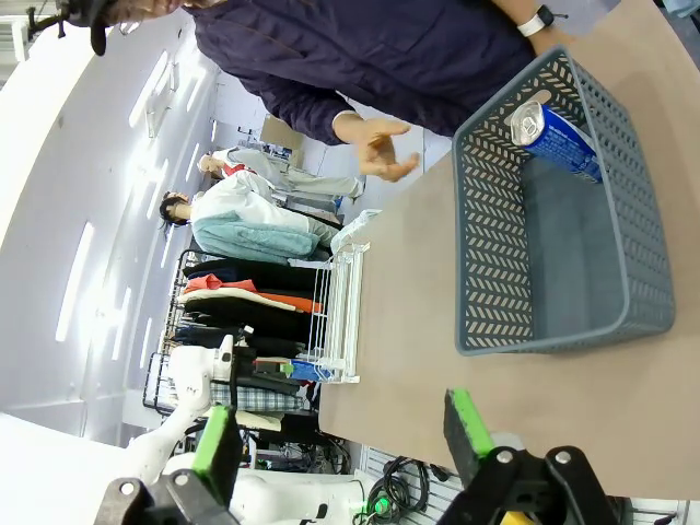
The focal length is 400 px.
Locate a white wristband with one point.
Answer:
[536,21]

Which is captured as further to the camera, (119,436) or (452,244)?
(119,436)

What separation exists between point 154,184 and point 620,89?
4403mm

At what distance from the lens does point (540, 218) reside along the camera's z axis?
50.6 cm

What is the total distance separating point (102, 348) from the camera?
326.9 centimetres

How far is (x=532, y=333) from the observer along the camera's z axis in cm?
48.5

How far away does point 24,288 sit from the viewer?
2099mm

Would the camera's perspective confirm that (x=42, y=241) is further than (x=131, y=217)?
No

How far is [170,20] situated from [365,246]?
381.8 cm

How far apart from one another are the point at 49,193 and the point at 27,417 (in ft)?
5.567

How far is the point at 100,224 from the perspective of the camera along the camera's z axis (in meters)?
3.012

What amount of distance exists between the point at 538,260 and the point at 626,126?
0.718 feet

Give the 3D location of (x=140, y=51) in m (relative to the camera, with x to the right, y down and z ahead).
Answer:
(-1.950, -2.025, 2.915)

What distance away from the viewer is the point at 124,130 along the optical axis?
3.066m

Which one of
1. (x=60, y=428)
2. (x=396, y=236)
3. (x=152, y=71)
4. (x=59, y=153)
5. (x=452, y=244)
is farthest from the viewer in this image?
(x=152, y=71)

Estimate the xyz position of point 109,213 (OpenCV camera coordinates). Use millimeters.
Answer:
(-2218, -520, 3159)

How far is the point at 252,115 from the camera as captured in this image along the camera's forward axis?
5.168 metres

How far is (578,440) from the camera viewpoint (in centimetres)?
37.6
